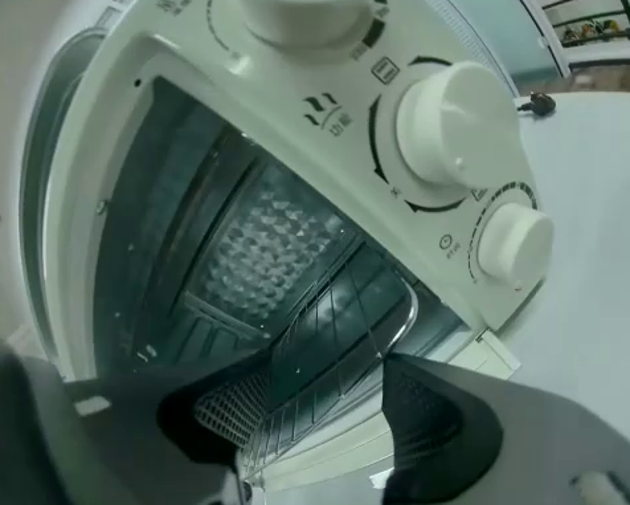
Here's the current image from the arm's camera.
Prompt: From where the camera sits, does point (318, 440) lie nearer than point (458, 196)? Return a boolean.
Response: false

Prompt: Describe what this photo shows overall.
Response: A white toaster oven with round white dials on its front is seen at a tilt, with its inside visible and a wire rack in the opening. Two gripper fingers with black tips reach in from the bottom of the view. The oven is on a white surface, and a small dark object lies on that surface near the top right.

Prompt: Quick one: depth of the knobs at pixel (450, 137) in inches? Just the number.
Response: 1.5

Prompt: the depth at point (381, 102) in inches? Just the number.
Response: 1.9

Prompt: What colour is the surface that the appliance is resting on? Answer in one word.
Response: White

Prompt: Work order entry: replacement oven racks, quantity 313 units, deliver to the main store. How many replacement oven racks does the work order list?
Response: The work order lists 313 units.

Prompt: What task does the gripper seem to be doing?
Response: Handling the oven's wire rack

